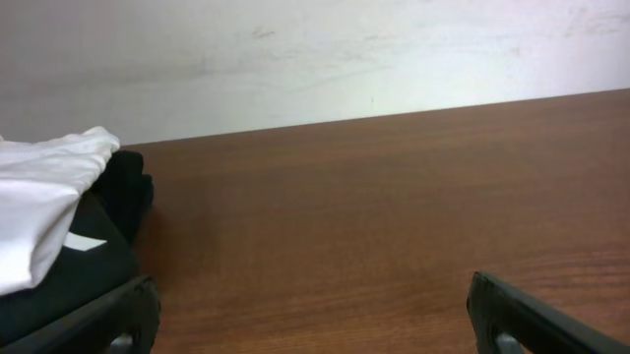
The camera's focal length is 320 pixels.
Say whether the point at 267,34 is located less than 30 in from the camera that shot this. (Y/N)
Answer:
Y
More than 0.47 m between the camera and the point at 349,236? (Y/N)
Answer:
N
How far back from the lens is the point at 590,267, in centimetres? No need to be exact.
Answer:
Roughly 29 cm from the viewpoint.
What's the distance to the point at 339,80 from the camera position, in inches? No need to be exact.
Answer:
I'd say 23 in.
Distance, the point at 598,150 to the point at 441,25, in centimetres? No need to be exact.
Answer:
Roughly 31 cm.
